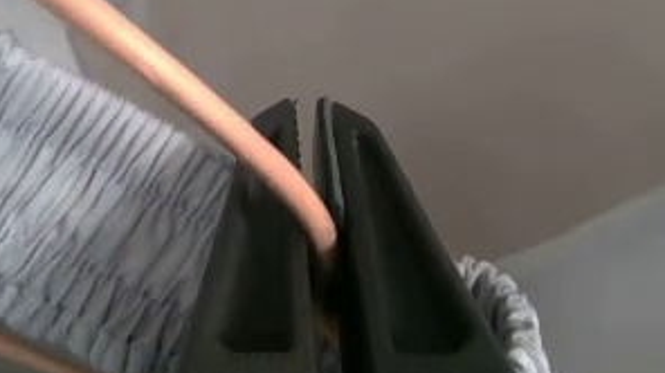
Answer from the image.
i need the depth for pixel (207,7)
Report lengths in m.
1.36
please estimate depth for pixel (151,7)
Report lengths in m.
1.46
I want to know how far pixel (481,82) is from the camera. Report lengths in m.
1.06
Give me the depth of pixel (547,1). Report lengths in m.
0.99
